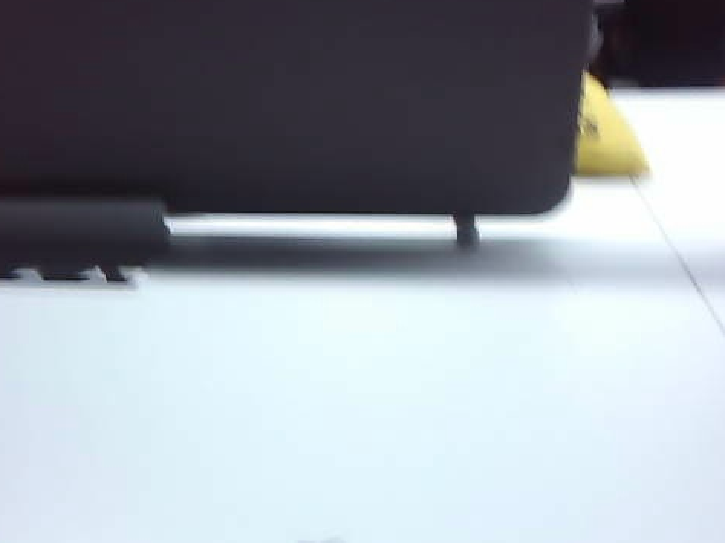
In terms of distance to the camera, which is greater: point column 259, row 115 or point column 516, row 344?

point column 259, row 115

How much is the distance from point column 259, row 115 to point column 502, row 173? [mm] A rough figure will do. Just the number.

242

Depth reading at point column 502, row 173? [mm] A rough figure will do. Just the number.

671

